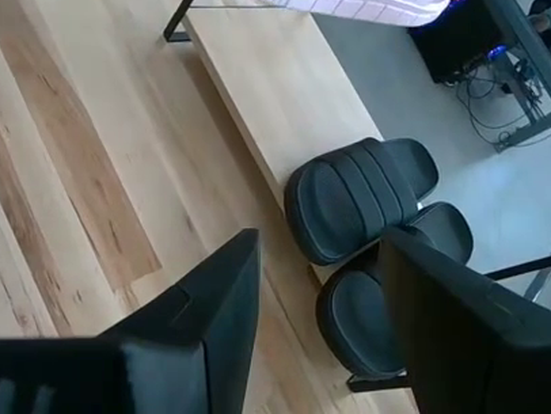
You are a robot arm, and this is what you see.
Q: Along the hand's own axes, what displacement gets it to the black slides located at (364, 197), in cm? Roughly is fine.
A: The gripper should go 6 cm right, 11 cm down and 27 cm forward.
